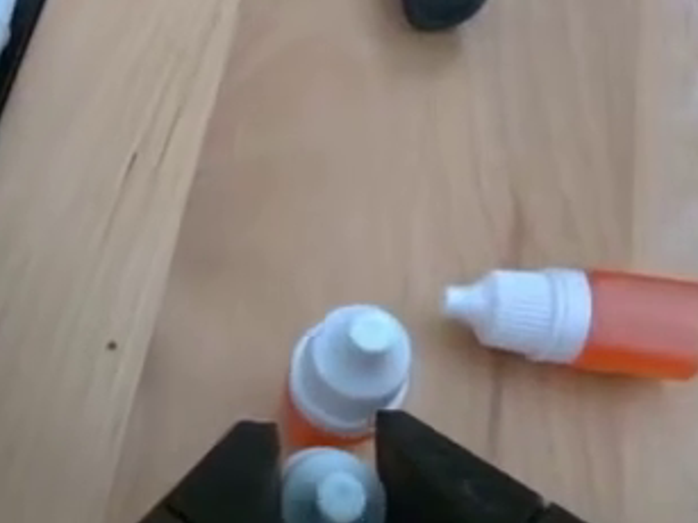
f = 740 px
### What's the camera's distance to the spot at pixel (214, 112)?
16.2 cm.

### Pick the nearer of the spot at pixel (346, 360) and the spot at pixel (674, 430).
The spot at pixel (346, 360).

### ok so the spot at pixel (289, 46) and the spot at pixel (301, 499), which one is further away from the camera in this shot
The spot at pixel (289, 46).

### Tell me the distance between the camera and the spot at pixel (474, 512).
7.1 cm.

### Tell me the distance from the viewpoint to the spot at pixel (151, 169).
15.4 cm.

